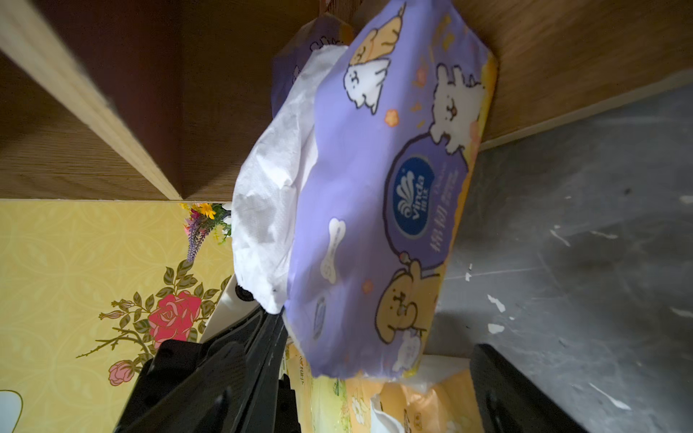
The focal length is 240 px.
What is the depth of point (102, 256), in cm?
60.7
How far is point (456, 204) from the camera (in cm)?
9.9
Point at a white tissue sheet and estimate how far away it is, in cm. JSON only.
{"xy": [275, 170], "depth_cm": 12.7}
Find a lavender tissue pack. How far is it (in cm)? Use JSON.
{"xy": [405, 93], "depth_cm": 8.7}
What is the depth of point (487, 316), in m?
0.14
